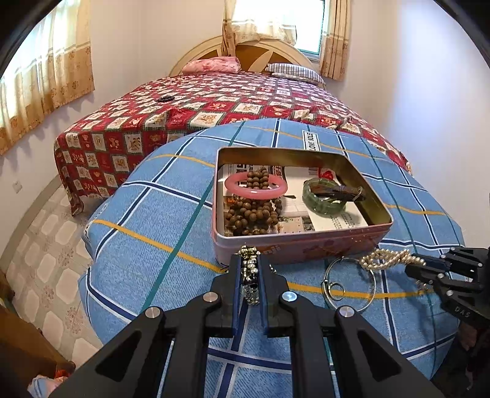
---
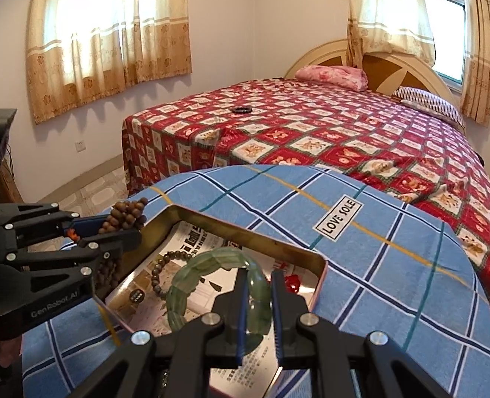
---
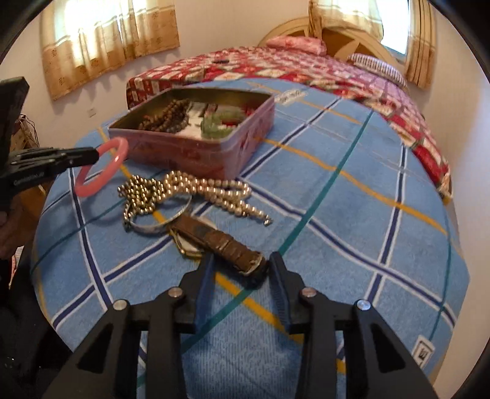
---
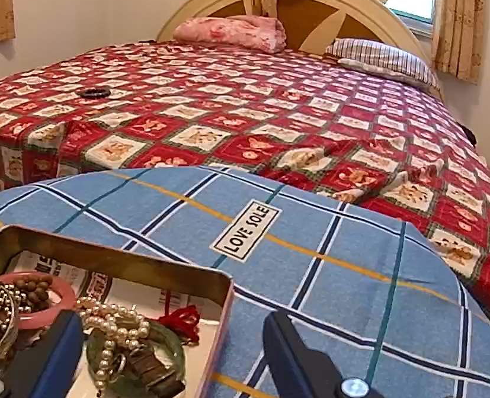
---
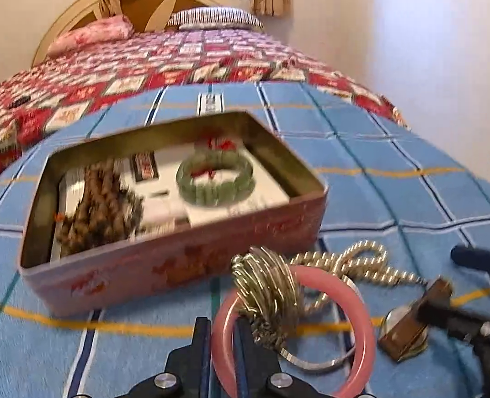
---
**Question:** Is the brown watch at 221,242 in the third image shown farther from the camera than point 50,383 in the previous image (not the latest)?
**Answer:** Yes.

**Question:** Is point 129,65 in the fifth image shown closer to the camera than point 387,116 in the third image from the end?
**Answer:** No.

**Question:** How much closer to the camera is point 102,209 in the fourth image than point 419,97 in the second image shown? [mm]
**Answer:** 900

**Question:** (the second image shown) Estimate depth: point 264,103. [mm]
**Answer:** 957

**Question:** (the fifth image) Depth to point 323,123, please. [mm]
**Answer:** 355

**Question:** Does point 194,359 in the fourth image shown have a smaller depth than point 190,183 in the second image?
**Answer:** Yes.

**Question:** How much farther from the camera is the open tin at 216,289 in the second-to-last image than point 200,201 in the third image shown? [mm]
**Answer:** 87

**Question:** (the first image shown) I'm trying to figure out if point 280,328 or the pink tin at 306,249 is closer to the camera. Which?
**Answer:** point 280,328

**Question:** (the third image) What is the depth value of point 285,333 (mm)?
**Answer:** 92

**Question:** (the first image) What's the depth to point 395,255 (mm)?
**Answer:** 162

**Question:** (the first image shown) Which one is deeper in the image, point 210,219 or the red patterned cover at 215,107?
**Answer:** red patterned cover at 215,107

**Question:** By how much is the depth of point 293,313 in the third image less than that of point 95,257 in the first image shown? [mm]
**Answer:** 75

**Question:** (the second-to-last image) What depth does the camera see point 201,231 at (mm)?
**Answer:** 350

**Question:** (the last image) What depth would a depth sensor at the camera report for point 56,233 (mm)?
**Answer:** 193

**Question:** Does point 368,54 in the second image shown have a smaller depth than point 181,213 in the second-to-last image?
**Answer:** No.

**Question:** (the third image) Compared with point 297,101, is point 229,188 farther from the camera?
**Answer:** No.

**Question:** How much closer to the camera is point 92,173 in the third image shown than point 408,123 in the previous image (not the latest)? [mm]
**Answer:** 738

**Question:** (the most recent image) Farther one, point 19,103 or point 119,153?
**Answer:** point 19,103

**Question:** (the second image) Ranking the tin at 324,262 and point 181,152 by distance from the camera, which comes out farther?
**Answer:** point 181,152

